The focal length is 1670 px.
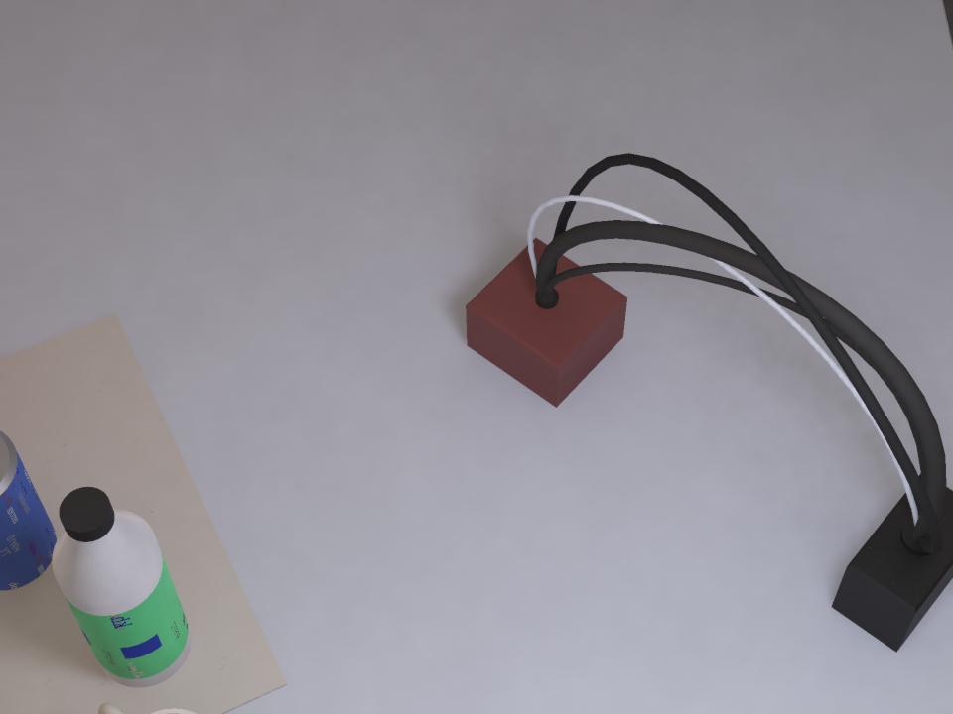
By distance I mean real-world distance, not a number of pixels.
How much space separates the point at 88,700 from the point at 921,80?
83.8 centimetres

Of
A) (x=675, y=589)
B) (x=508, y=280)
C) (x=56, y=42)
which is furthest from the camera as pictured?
(x=56, y=42)

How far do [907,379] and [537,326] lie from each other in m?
0.305

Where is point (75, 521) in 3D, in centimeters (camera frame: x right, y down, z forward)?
(-23.2, 9.5, 96.8)

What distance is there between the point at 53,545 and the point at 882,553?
564 mm

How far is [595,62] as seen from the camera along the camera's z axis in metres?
1.424

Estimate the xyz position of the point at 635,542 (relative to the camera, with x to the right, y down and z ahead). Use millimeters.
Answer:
(112, 131, 1172)

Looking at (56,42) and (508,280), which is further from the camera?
(56,42)

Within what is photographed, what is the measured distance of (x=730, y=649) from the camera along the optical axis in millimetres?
1127

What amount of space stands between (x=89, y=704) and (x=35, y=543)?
0.376ft

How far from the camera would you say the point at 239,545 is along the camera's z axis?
1.175 m

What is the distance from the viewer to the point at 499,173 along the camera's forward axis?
135.9 centimetres

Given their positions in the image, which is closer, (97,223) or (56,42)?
(97,223)

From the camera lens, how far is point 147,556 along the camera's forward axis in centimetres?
101.2

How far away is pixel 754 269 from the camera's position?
100.4 cm

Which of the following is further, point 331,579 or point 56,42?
point 56,42

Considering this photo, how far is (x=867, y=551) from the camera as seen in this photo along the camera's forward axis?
1093 millimetres

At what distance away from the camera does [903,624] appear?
1090 mm

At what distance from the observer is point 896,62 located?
1419mm

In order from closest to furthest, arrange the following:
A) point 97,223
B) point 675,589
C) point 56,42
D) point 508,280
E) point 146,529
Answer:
1. point 146,529
2. point 675,589
3. point 508,280
4. point 97,223
5. point 56,42

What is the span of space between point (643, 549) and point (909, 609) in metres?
0.190

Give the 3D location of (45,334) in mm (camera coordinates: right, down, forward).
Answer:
(-330, -17, 1277)

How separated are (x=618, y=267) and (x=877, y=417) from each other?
10.13 inches
